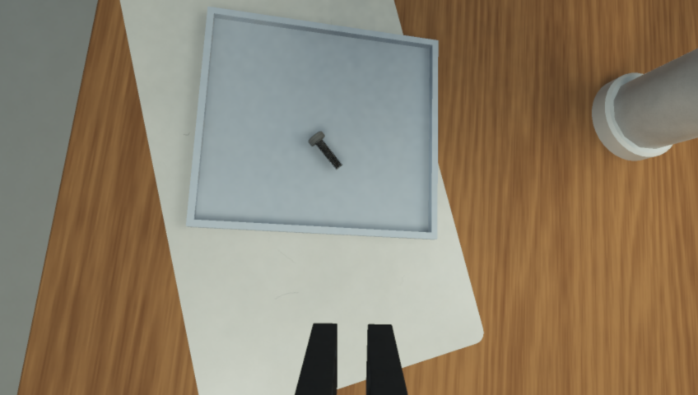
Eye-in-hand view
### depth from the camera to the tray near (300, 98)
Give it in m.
0.376

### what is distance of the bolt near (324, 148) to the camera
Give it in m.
0.363

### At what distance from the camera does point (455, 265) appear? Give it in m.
0.385

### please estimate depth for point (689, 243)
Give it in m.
0.440

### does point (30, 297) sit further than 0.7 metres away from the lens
Yes

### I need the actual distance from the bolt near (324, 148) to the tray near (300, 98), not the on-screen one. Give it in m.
0.053

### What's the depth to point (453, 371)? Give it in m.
0.370

